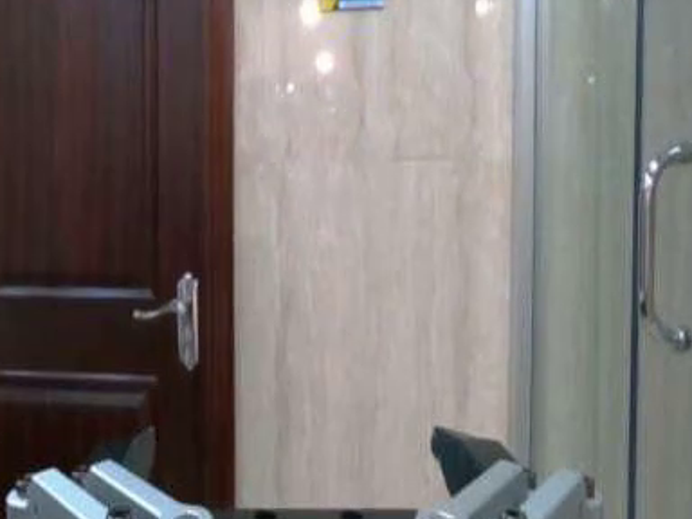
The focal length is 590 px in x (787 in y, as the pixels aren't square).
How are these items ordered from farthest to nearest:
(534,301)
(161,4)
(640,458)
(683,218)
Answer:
1. (161,4)
2. (534,301)
3. (640,458)
4. (683,218)

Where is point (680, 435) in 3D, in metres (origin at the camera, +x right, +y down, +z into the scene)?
(0.350, 0.140, 0.676)

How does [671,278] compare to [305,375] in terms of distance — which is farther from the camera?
[305,375]

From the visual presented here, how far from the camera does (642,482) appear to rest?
0.724 metres

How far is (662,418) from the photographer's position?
0.694 meters

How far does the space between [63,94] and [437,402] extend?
89.1 cm

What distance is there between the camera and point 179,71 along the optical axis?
1.170 m

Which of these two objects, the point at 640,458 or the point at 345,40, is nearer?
the point at 640,458

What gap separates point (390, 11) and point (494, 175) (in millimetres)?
291

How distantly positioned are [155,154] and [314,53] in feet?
1.214

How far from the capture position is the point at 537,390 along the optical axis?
1082 mm

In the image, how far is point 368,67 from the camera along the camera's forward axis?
1.082 metres

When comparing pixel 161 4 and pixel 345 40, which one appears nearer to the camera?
pixel 345 40

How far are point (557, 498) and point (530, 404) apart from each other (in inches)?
38.39

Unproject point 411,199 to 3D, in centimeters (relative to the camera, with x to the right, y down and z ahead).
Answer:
(11.4, -8.3, 109.0)

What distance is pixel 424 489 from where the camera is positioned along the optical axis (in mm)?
1104

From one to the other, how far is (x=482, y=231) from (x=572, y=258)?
0.499ft

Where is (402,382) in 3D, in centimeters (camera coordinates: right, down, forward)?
(9.9, 16.9, 110.2)

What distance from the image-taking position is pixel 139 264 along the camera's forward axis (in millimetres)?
1186

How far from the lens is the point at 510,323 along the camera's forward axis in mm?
1099

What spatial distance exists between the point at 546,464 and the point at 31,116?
44.89 inches

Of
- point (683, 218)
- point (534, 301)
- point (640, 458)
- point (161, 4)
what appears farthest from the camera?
point (161, 4)

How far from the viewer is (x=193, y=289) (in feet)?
3.880
